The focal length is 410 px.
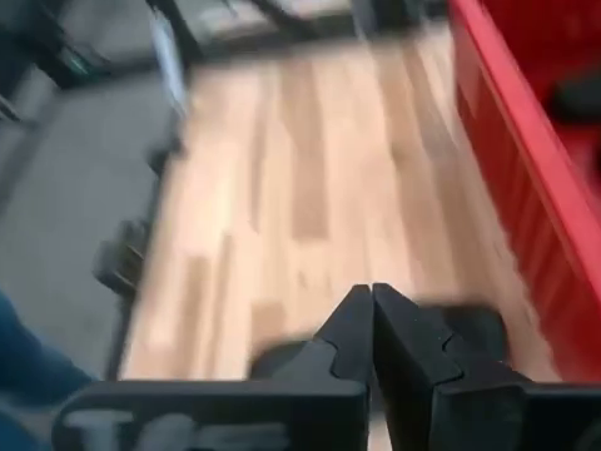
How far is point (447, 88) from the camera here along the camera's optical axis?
576 mm

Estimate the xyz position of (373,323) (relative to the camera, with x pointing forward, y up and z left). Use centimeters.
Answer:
(8.1, -2.0, -1.5)

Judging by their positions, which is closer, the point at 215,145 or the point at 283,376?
the point at 283,376

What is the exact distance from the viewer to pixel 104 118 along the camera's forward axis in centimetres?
228.3

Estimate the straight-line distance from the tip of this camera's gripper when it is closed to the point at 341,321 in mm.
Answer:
30

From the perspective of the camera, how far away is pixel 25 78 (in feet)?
8.303

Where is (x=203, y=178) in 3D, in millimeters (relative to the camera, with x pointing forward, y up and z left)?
(587, 66, 136)

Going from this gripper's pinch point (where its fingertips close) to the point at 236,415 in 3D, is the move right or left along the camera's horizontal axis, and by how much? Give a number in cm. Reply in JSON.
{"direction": "left", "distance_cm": 2.5}

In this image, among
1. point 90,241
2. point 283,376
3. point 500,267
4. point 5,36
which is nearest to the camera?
point 283,376

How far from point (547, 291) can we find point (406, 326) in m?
0.308

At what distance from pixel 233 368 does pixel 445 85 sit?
0.477 meters

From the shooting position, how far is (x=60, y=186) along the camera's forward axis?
203.7cm

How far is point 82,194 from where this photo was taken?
6.437 ft

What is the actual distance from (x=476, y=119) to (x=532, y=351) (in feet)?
0.834

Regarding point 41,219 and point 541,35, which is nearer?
point 541,35

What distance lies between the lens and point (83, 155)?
2.134m

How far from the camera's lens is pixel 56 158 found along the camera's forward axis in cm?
218.1

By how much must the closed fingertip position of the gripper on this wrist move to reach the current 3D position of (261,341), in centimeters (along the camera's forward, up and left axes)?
(31.4, -10.0, 5.9)

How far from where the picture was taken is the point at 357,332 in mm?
74

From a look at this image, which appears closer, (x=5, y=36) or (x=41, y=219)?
(x=5, y=36)

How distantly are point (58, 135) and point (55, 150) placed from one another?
0.399 feet

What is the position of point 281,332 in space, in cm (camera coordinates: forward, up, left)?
(42.2, -11.0, 1.9)

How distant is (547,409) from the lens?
3.4 centimetres

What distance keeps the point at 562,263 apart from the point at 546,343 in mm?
118

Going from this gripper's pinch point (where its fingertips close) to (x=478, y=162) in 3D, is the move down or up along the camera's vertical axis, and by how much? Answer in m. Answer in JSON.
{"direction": "up", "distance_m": 0.095}

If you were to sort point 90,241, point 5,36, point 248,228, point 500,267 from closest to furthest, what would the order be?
point 500,267 → point 248,228 → point 5,36 → point 90,241

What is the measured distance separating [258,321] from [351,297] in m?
0.359
